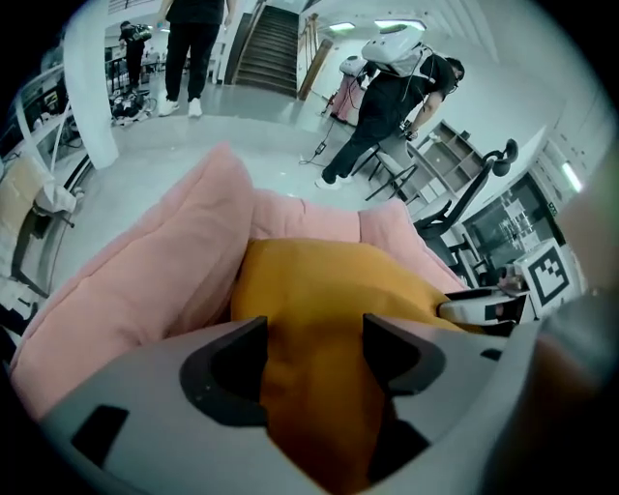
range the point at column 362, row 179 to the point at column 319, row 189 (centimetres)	83.5
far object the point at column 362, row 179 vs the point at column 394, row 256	point at column 362, row 179
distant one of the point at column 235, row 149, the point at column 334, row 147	point at column 334, row 147
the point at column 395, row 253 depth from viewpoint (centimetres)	38.0
